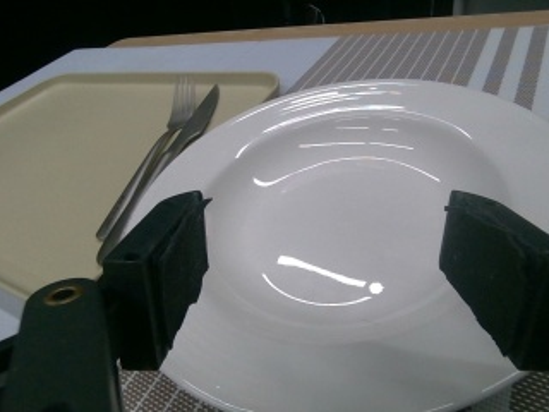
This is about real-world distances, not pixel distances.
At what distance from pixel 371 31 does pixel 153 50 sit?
0.316m

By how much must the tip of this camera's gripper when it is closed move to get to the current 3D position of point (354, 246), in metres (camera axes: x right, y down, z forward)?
(0.025, 0.014, 0.074)

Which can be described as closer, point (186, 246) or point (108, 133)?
point (186, 246)

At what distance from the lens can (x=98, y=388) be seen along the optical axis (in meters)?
0.050

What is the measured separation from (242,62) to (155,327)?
39.9cm

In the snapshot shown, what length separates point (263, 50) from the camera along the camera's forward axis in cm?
44.1

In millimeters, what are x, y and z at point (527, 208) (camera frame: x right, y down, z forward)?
(104, 1, 147)

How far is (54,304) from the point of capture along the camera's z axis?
0.066 metres

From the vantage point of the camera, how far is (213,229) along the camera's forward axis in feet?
0.670

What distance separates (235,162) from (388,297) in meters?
0.122

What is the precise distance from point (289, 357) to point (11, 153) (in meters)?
0.390

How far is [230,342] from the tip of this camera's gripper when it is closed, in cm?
5.9

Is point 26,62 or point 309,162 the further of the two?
point 26,62

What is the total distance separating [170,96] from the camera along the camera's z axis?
39.6 centimetres

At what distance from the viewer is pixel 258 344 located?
0.136 m

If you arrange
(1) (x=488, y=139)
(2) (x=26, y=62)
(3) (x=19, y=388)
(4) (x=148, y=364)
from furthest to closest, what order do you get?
(2) (x=26, y=62)
(1) (x=488, y=139)
(4) (x=148, y=364)
(3) (x=19, y=388)

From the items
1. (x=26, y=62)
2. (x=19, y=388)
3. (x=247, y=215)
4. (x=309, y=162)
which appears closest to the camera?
(x=19, y=388)

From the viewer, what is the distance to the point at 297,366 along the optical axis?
12.5cm

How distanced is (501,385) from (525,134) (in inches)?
4.97

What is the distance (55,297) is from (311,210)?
15.5 cm

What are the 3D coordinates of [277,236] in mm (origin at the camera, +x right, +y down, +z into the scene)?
(2, 16, 203)

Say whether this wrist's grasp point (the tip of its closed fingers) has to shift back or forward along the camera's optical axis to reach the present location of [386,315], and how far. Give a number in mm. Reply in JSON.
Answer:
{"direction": "forward", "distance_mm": 39}

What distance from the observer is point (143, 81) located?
17.30 inches

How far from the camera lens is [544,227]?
13.7cm

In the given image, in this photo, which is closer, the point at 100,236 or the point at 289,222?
the point at 289,222

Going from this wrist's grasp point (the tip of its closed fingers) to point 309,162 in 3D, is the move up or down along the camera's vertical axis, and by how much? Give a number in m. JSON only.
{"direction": "up", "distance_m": 0.034}

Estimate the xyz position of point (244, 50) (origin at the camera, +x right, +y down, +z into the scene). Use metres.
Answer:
(-0.036, -0.189, 0.456)
